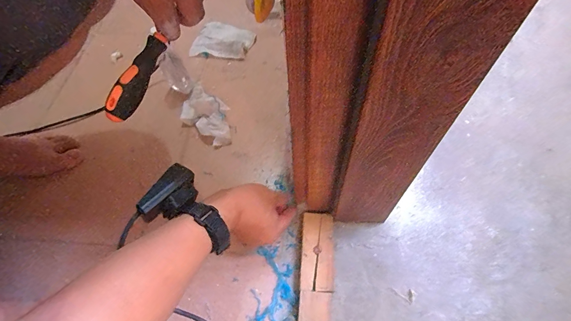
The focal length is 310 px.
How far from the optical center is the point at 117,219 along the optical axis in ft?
1.639

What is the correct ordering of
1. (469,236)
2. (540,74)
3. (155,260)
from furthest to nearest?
(540,74)
(469,236)
(155,260)

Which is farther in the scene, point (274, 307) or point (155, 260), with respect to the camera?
point (274, 307)

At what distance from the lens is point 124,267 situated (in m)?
0.262

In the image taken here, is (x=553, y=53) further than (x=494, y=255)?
Yes

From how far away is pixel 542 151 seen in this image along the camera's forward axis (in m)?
0.524

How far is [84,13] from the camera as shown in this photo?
0.372 m

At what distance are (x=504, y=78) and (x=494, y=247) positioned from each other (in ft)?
1.149

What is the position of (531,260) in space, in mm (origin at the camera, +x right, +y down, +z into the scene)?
(353, 144, 440)

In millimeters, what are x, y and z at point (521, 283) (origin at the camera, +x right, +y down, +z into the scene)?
(328, 171, 425)

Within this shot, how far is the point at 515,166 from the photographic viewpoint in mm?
513

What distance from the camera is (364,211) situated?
43.1 cm

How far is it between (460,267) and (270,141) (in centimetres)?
36.8

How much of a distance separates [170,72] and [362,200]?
44.9 cm

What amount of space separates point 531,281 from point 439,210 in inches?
5.73

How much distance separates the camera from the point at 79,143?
22.28 inches

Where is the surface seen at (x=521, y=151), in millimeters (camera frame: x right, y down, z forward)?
(406, -15, 525)

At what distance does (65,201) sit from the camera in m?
0.512

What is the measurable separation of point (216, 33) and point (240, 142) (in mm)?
295

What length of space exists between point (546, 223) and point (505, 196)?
0.065m

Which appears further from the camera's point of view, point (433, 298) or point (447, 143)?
point (447, 143)

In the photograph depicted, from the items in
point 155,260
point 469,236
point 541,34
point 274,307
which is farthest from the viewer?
point 541,34

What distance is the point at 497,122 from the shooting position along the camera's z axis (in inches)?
21.92
